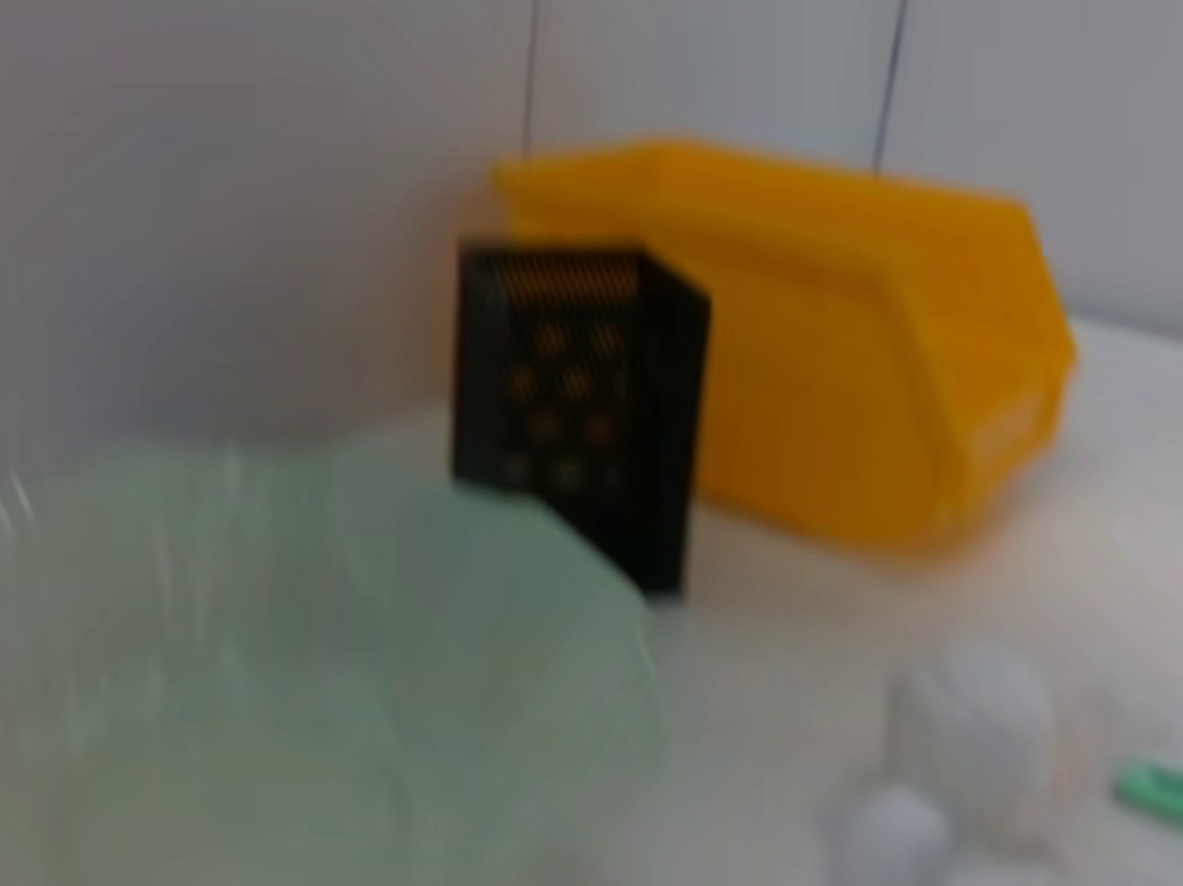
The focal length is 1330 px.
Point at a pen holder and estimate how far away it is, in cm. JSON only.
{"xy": [574, 403], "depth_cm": 44.3}
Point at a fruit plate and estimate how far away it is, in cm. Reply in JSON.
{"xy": [504, 580], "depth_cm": 39.3}
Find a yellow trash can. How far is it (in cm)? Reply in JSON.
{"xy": [853, 362], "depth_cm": 49.5}
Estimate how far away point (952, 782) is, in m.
0.361
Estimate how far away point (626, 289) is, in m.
0.507
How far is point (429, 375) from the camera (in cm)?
63.9
